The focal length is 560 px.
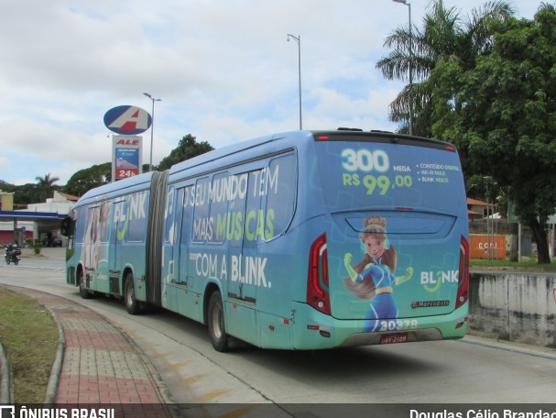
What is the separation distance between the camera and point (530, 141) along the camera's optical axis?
57.8ft

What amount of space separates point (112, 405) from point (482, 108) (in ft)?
54.7

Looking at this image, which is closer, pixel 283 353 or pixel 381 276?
pixel 381 276

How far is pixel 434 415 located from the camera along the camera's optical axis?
222 inches

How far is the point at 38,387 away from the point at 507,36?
58.2 ft

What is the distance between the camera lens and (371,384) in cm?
695

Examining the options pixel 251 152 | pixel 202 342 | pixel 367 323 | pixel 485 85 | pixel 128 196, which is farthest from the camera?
pixel 485 85

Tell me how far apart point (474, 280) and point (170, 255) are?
5.78 m

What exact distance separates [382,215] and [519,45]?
14.3 metres

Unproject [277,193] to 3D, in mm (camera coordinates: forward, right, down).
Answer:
(7205, -12, -192)

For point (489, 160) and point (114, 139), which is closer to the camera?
point (489, 160)

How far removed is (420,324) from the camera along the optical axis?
6.98 metres

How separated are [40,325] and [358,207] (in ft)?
20.7

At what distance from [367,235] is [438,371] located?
2311mm

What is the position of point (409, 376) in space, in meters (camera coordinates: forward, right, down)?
(7.35, 1.72, 2.18)

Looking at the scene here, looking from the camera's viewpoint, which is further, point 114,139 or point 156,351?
point 114,139

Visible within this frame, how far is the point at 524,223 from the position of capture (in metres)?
21.1

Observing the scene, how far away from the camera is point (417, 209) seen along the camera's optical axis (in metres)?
7.13

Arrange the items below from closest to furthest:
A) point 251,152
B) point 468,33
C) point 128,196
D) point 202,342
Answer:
point 251,152 → point 202,342 → point 128,196 → point 468,33

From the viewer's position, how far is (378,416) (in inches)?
222

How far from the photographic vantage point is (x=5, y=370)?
6418mm

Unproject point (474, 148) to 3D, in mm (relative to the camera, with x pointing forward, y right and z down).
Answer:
(18252, 6339, -1930)

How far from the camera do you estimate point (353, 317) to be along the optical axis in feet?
21.6
